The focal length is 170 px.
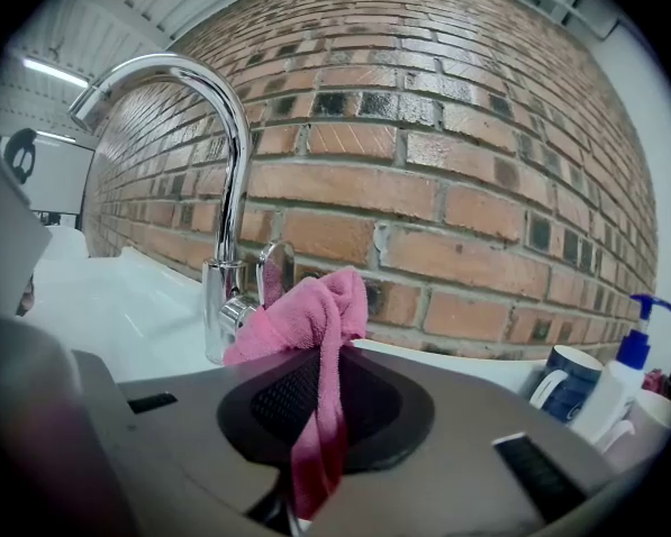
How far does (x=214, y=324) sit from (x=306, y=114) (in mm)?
282

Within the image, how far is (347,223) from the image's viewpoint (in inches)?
7.34

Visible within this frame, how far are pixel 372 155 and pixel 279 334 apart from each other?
8.05 inches

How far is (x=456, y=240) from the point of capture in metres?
0.165

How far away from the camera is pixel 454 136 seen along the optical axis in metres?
0.150

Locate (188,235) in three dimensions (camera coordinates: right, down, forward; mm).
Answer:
(-261, -57, 240)

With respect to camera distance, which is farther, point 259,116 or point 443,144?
point 259,116

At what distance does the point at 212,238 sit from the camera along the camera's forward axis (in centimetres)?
22.7

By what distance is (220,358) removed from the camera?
0.140 meters

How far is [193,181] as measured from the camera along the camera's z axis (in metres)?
0.230

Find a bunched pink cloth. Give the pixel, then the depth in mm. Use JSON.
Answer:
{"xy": [313, 324], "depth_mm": 100}

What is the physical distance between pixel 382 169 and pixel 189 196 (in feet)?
1.073

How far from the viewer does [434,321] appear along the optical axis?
0.580 ft

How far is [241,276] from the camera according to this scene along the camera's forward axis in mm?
146

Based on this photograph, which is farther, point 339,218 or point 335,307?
point 339,218

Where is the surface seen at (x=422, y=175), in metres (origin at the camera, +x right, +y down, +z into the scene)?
(0.099, -0.104, 0.165)

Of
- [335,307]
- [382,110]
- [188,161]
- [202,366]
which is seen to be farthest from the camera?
[188,161]

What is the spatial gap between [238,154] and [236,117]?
0.106ft
